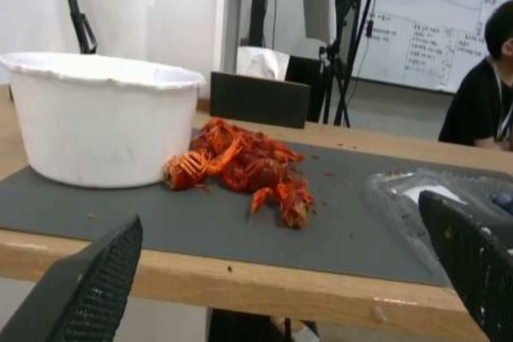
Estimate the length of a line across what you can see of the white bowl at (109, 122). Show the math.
Actual size ≈ 18.2 cm
Edge pixels: (17, 114), (190, 129)
Size in the image = √((190 − 17)² + (129 − 114)²) = 174 px
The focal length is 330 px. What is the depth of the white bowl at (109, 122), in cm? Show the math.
Distance from the camera = focal length × actual size ÷ size in the image = 330 × 18.2 ÷ 174 = 34.5 cm
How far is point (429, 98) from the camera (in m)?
2.801
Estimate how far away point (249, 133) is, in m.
0.522
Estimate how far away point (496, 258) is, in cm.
8.0
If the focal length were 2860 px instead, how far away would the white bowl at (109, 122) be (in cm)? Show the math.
Distance from the camera = focal length × actual size ÷ size in the image = 2860 × 18.2 ÷ 174 = 299.1 cm
